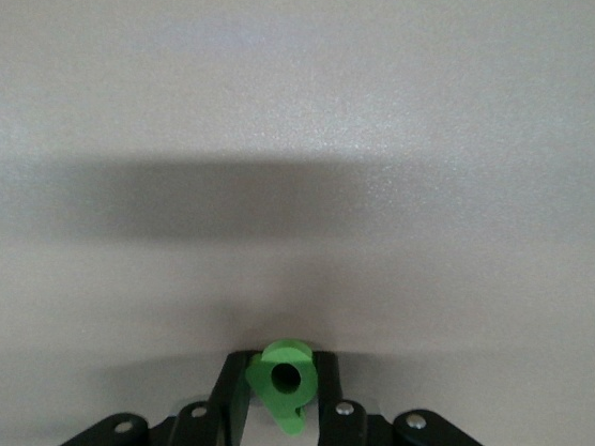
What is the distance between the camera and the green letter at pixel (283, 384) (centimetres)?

roughly 15.1 centimetres

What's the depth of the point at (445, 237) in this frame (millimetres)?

roughly 146 millimetres

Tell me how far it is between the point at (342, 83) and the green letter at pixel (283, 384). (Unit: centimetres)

roughly 10.9 centimetres

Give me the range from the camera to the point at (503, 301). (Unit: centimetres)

roughly 14.8 centimetres

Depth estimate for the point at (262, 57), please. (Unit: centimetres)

roughly 13.9 centimetres

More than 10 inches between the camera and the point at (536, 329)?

no

